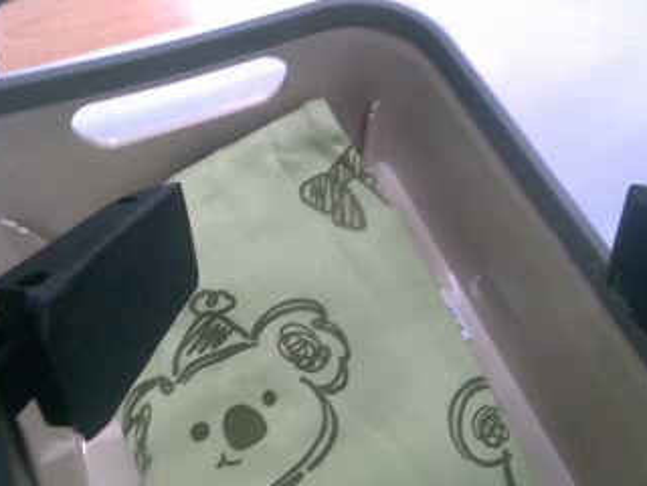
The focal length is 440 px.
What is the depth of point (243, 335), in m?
0.161
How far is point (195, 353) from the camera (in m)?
0.157
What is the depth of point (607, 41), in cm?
30.9
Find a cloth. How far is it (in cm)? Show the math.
Location: (346, 335)
Edge pixels: (127, 445), (434, 286)
Span in the image = sqrt((434 - 127)^2 + (445 - 286)^2) = 346 px
True span: about 12.6 cm
Distance = focal length * true span / span in the image = 440 * 12.6 / 346 = 16.0 cm
